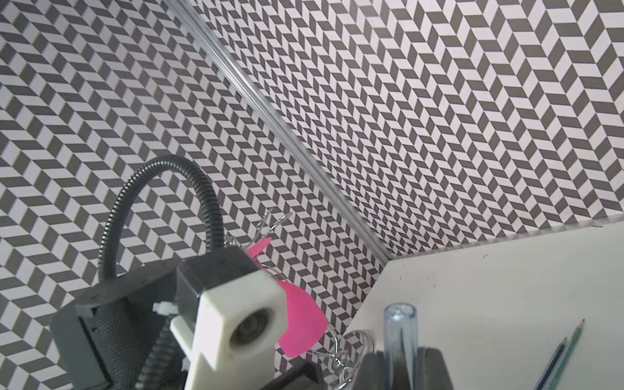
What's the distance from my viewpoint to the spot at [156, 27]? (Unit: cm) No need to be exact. Close to 78cm.
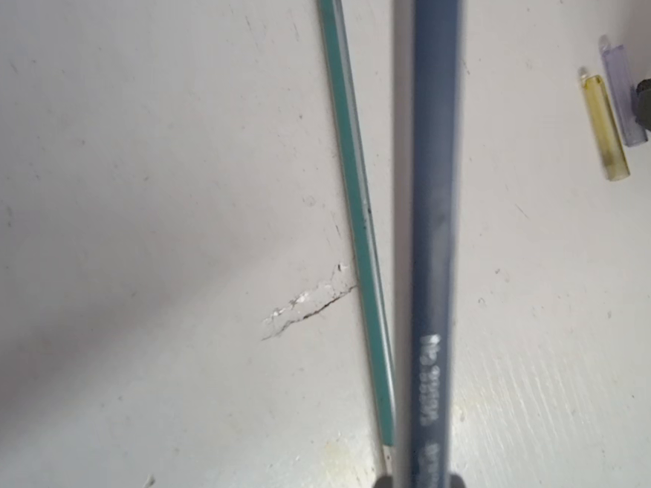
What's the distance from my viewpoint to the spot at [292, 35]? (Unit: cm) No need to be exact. Close to 16cm.
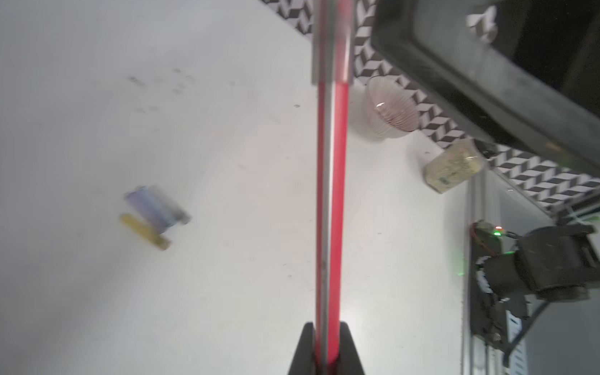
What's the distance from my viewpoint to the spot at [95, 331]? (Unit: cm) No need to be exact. Close to 20cm.
